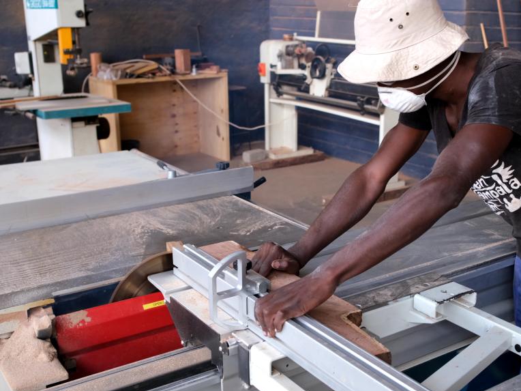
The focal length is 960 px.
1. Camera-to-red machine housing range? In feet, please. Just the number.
7.8
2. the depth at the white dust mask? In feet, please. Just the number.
7.6
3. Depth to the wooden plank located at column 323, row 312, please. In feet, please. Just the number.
7.1
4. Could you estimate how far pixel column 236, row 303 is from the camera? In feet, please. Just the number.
7.2
